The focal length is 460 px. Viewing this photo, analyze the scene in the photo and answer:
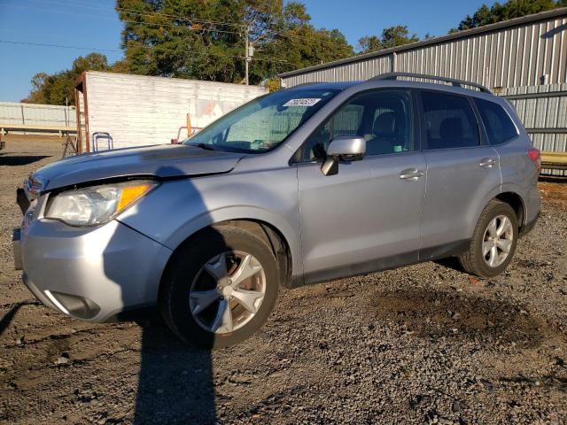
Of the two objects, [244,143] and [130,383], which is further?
[244,143]

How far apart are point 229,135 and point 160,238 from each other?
1.47 metres

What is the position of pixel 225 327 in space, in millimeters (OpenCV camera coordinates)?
(-367, 725, 2912)

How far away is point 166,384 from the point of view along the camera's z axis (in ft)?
8.48

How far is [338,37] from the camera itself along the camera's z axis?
50.9m

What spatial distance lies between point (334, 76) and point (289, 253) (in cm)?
1690

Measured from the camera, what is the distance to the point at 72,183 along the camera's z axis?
8.53 ft

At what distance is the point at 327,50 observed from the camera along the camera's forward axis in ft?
162

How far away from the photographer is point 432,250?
388cm

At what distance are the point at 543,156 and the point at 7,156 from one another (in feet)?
64.8

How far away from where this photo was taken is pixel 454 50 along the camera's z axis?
1423 cm

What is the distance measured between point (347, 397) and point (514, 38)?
1324 centimetres

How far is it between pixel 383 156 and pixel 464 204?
98 cm

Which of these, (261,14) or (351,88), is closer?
(351,88)

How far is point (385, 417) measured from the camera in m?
2.31

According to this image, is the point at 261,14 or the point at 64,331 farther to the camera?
the point at 261,14

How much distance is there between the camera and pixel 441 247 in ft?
12.9

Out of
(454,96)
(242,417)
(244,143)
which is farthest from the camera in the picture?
(454,96)

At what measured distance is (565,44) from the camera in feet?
38.0

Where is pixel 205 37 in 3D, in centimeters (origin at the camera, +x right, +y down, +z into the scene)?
(-699, -1579, 4156)

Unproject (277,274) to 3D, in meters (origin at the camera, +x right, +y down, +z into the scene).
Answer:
(-0.04, 0.41, 3.06)

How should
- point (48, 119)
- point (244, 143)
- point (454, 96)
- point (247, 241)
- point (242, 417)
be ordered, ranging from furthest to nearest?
point (48, 119) > point (454, 96) > point (244, 143) > point (247, 241) > point (242, 417)

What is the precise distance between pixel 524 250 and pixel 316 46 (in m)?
45.6
